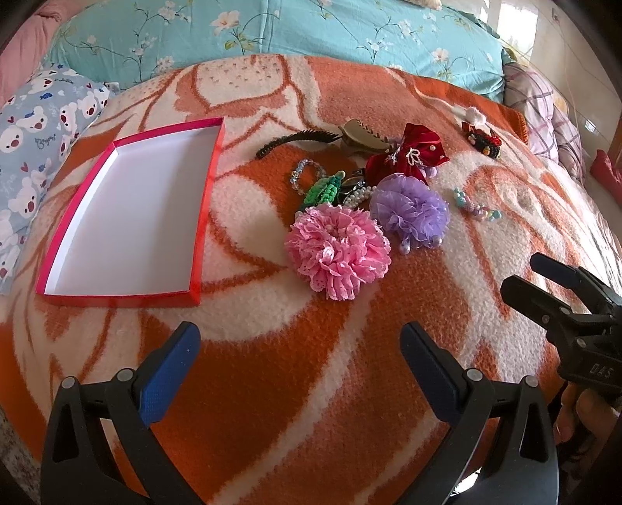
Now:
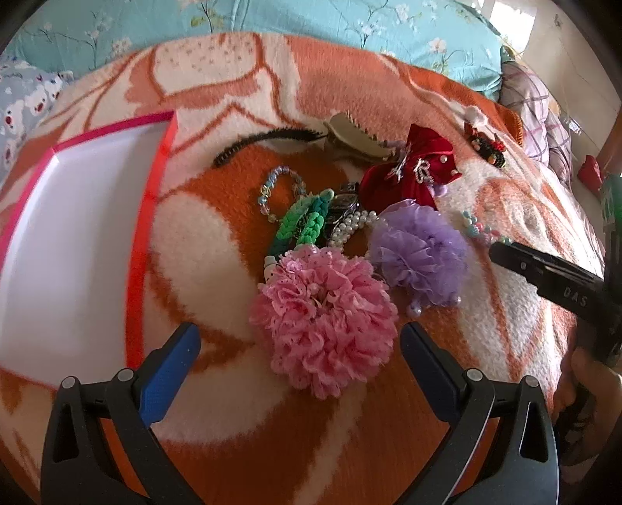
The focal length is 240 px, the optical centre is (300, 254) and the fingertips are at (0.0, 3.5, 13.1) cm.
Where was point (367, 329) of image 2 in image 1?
[368, 254]
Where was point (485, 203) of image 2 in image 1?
[475, 184]
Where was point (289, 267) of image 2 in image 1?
[312, 213]
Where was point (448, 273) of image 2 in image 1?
[428, 219]
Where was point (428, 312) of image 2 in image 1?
[417, 252]
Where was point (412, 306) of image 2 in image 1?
[403, 244]
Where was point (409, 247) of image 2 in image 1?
[397, 203]
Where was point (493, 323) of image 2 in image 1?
[476, 264]
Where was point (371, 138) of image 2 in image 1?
[375, 136]
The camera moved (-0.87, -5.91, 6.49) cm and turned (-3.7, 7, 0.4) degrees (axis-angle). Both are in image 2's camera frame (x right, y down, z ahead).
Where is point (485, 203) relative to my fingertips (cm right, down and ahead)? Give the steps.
Match in image 1: (475, 184)
Lens distortion: significant, but it mostly cancels in the depth
Corrected for the turn = (475, 184) rotated by (3.7, -7, -0.4) degrees = (436, 172)
Shift in x = 436 − 485 = -49 px
Pixels from centre = 436 − 300 = 136 px
Depth = (focal length × move right − pixels from centre × move ahead) / shift = (240 × (-0.87) − 136 × 6.49) / (-49) = (-208.8 − 882.64) / (-49) = -1091.44 / (-49) = 22.3 cm
Right of the camera ≈ 22.5 cm
Down from the camera ≈ -6.2 cm
From the fingertips = (right, down, depth) − fingertips = (22.5, -6.2, 22.3) − (0.0, 3.5, 13.1) = (22.5, -9.7, 9.2) cm
Between the fingers? no
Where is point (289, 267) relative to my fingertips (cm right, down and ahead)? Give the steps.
Match in image 1: (312, 213)
Lens distortion: small
Corrected for the turn = (312, 213) rotated by (3.7, -7, -0.4) degrees = (282, 197)
Shift in y = 197 − 267 = -70 px
Pixels from centre = 197 − 254 = -57 px
Depth = (focal length × move down − pixels from centre × move ahead) / shift = (240 × (-5.91) − (-57) × 6.49) / (-70) = (-1418.4 − (-369.93)) / (-70) = -1048.47 / (-70) = 15.0 cm
Right of the camera = (x − centre x) × depth / focal length = (289 − 300) × 15.0 / 240 = -0.7 cm
Down from the camera = (y − centre y) × depth / focal length = (267 − 254) × 15.0 / 240 = 0.8 cm
From the fingertips = (right, down, depth) − fingertips = (-0.7, 0.8, 15.0) − (0.0, 3.5, 13.1) = (-0.7, -2.7, 1.9) cm
Between the fingers? no
